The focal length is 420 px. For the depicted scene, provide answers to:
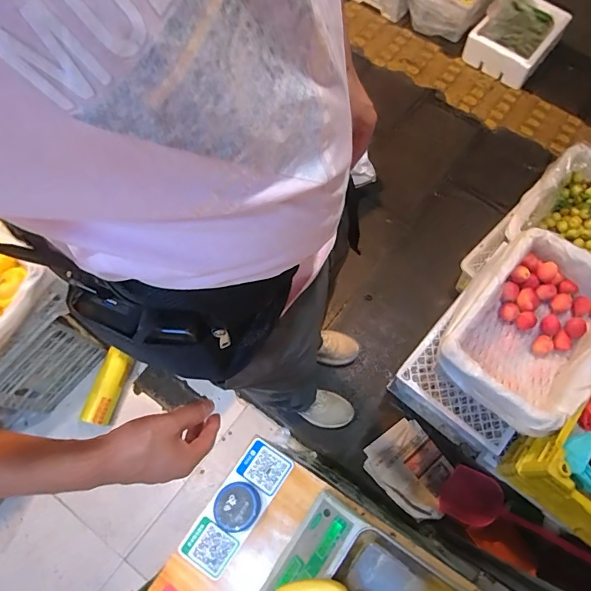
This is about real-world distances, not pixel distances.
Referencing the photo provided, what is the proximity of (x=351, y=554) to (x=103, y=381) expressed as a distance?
111.1cm

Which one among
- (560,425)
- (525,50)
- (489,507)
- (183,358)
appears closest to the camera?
(183,358)

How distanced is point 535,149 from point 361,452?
149.4 centimetres

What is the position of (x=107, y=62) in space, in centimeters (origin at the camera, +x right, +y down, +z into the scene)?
(-7.5, -9.4, 19.0)

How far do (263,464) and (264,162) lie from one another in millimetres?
584

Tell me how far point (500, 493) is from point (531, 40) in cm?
193.8

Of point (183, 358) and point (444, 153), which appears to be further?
point (444, 153)

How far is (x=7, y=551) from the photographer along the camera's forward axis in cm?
133.5

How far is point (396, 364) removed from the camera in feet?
4.53

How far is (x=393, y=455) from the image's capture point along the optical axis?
122.7 cm

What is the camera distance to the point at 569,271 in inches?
34.40

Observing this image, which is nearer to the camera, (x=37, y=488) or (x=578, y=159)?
(x=37, y=488)

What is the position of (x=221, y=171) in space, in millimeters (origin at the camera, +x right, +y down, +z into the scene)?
(-44, -76, 276)

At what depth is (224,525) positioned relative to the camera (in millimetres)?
691

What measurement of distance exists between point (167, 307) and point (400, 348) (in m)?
1.13

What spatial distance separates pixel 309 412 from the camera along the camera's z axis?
127.6 centimetres

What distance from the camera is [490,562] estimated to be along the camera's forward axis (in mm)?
706

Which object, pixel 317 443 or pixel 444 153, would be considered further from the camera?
pixel 444 153

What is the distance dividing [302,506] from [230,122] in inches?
25.54

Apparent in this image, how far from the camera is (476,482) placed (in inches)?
45.11

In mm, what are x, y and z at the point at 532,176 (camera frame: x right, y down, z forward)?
(1001, -496, 1689)

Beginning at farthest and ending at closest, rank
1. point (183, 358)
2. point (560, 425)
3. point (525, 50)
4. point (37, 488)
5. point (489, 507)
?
point (525, 50), point (489, 507), point (560, 425), point (183, 358), point (37, 488)

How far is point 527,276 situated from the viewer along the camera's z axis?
0.89m
